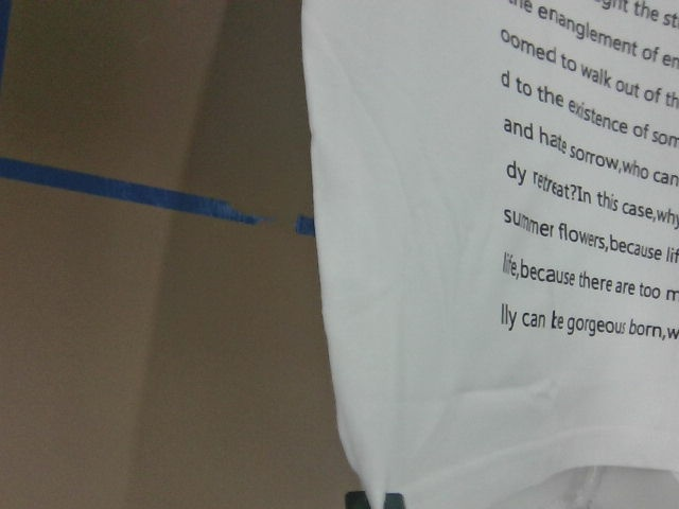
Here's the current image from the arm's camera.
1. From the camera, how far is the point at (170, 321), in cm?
27.7
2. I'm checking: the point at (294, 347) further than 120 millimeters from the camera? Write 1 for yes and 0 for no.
1
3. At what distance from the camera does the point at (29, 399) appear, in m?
0.267
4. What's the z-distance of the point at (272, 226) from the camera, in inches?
11.0
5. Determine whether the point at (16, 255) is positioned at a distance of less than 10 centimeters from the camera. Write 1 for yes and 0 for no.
0
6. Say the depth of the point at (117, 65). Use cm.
25.4
